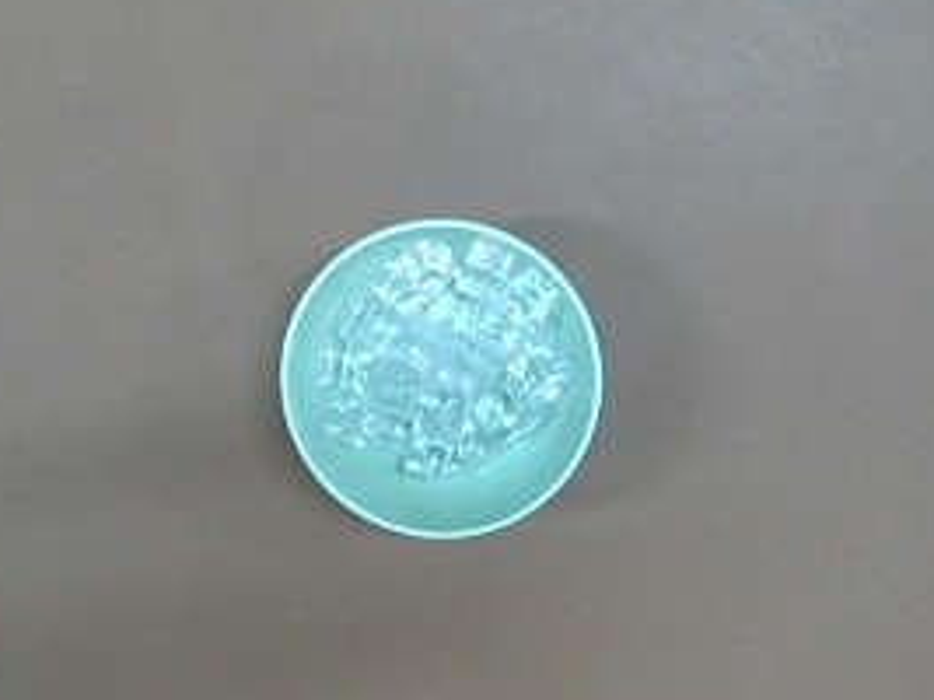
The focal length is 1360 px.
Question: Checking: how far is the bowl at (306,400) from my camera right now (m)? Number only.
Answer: 0.582

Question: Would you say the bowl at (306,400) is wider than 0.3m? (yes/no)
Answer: no

